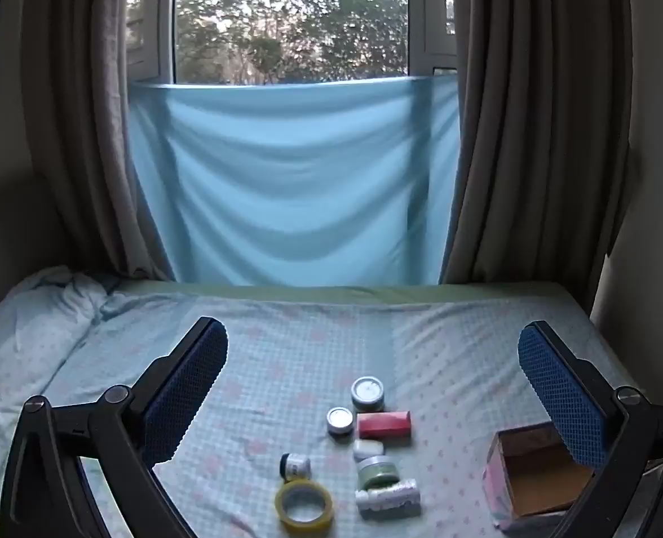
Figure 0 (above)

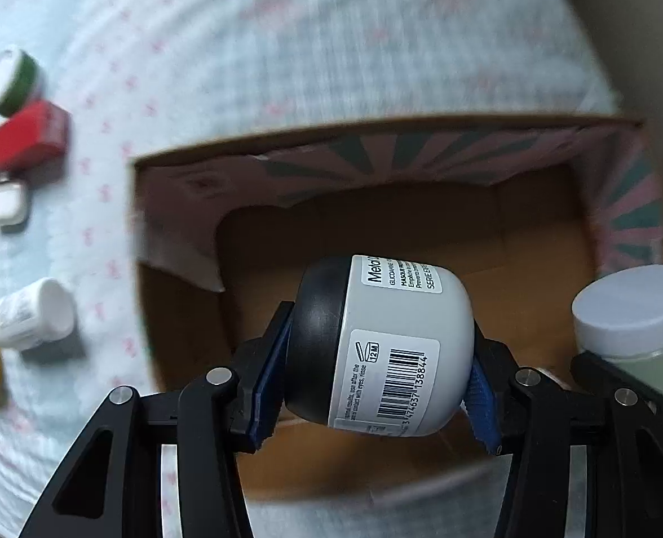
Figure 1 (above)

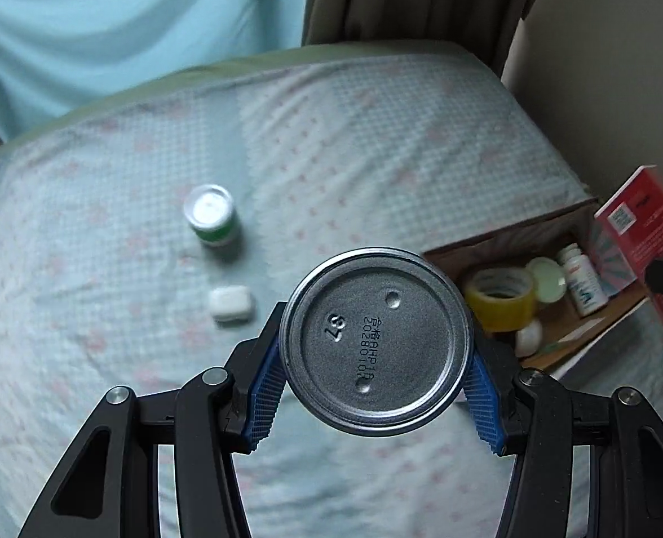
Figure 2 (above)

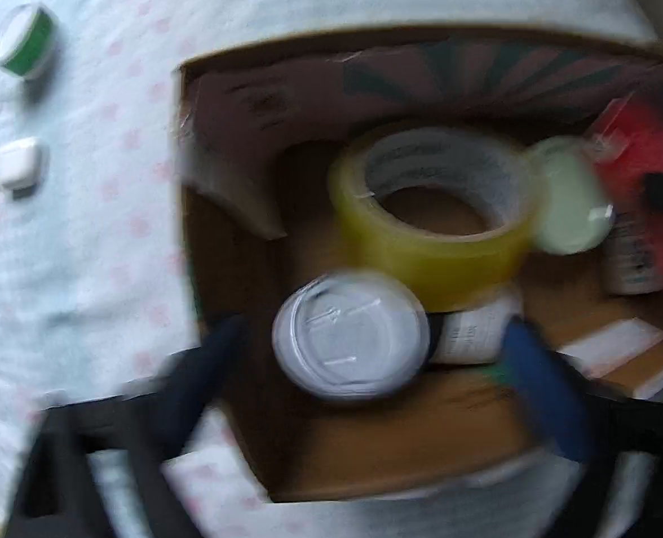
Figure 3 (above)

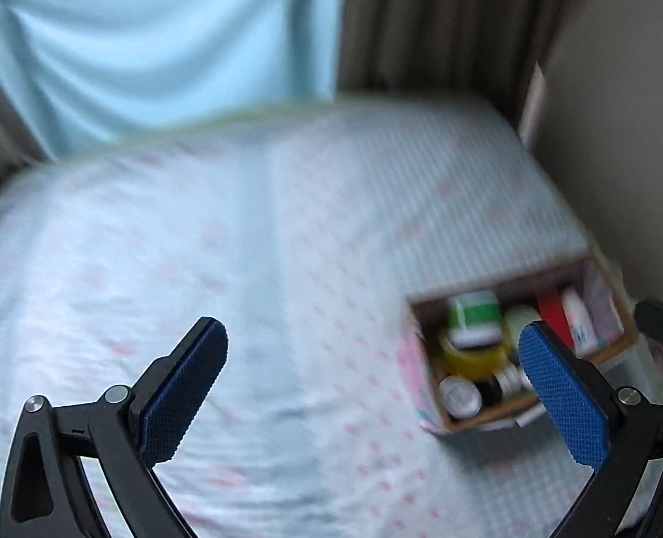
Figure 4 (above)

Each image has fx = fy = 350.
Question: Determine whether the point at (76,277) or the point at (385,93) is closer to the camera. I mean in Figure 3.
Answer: point at (385,93)

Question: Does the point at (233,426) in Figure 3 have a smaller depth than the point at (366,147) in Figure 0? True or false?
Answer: true

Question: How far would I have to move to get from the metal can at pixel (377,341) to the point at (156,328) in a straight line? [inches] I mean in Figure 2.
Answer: 16.1

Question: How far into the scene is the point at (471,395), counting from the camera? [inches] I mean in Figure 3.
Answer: 5.9

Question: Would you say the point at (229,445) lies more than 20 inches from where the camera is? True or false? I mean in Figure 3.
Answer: false

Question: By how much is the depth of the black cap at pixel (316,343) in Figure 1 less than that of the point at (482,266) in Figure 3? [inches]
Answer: 1.9

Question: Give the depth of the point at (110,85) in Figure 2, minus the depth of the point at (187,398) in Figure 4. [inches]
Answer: 26.0

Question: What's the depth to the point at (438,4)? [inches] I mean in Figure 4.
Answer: 24.4

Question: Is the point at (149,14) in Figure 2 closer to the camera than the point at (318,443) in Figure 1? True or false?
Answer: false

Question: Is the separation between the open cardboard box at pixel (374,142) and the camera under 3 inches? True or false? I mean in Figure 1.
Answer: false

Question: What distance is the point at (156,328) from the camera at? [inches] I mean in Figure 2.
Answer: 16.6

